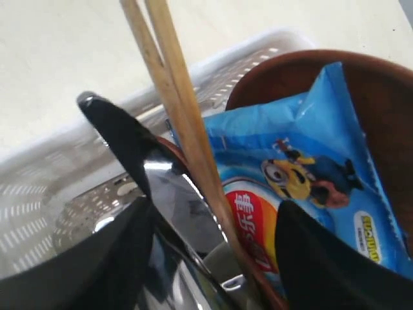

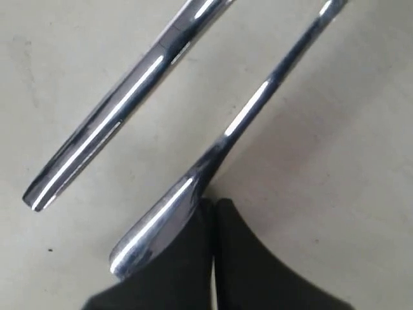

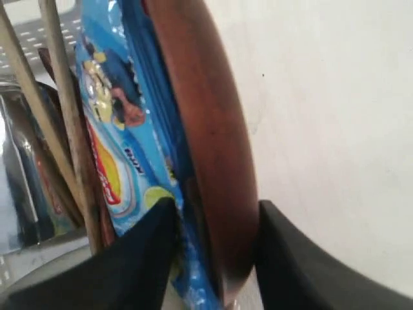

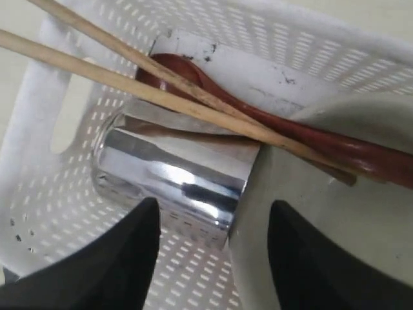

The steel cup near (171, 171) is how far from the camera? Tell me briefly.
The steel cup near (171, 171) sits 16.0 cm from the camera.
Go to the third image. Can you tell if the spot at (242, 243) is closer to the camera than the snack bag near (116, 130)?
Yes
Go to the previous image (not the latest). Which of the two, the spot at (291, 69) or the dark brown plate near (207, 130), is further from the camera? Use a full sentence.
Of the two, the spot at (291, 69) and the dark brown plate near (207, 130), the farther is the spot at (291, 69).
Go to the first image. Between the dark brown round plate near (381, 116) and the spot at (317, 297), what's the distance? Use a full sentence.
Between the dark brown round plate near (381, 116) and the spot at (317, 297), the distance is 6.3 cm.
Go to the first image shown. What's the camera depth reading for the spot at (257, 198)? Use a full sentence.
In camera coordinates, the spot at (257, 198) has a depth of 15.0 cm.
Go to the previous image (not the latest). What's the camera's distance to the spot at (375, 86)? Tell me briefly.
The depth at the spot at (375, 86) is 22.9 cm.
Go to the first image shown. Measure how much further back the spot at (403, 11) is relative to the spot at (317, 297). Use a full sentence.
Along the depth axis, the spot at (403, 11) lies beyond the spot at (317, 297) by 20.6 cm.
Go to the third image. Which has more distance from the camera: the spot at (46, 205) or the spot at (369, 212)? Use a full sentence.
Depth comparison of the spot at (369, 212) and the spot at (46, 205): the farther is the spot at (369, 212).
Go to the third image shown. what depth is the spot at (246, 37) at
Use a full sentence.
Measured from the camera, the spot at (246, 37) is 22.0 cm away.
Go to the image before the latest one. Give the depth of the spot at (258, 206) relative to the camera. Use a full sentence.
Relative to the camera, the spot at (258, 206) sits at a depth of 10.8 cm.
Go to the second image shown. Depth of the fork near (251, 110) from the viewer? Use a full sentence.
From the lens, the fork near (251, 110) is about 11.1 cm away.
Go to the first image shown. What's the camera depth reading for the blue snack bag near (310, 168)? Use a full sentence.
The depth of the blue snack bag near (310, 168) is 12.1 cm.
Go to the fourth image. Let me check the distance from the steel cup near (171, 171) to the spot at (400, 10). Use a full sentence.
A string stretched from the steel cup near (171, 171) to the spot at (400, 10) would measure 15.5 cm.
